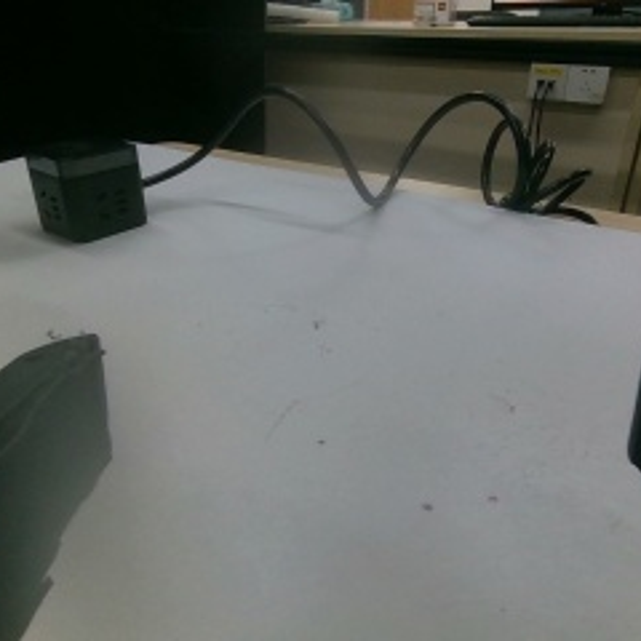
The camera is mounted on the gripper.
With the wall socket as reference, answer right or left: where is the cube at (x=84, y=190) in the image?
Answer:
left
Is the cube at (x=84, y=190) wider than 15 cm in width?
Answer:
Nope
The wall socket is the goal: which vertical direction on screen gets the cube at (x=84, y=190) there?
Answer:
up
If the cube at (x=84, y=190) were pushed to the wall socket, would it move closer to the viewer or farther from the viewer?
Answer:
farther
